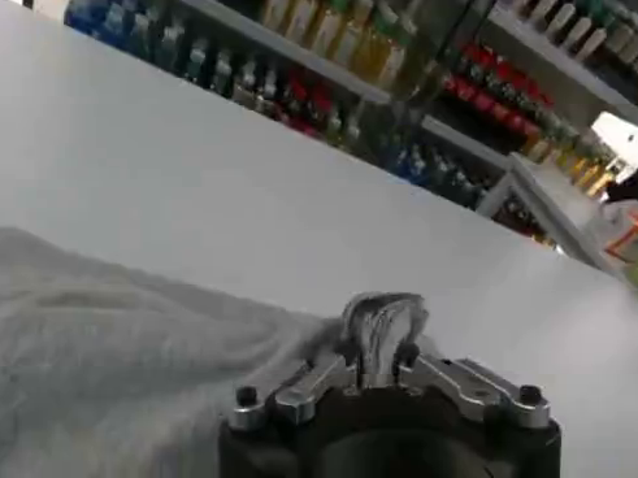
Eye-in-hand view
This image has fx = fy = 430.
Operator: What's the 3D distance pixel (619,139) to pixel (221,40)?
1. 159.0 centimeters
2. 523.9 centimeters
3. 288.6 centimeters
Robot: 1
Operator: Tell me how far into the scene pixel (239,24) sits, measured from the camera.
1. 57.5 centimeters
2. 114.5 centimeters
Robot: 2
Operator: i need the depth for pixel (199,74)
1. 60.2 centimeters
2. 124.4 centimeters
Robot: 2
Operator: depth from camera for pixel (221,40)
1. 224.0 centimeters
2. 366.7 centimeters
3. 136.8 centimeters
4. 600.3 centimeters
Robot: 3
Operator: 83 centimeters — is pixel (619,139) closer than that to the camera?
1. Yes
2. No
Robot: 2
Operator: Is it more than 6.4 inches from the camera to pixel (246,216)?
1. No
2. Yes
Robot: 2
